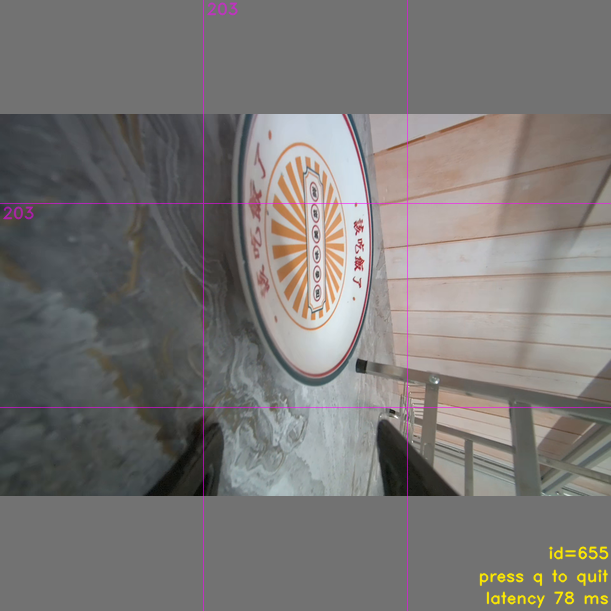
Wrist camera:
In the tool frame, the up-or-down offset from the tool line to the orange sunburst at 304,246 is 60 millimeters up.
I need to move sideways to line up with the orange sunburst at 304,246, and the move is 5 millimeters to the right.
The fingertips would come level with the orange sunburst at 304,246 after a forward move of 79 millimeters.
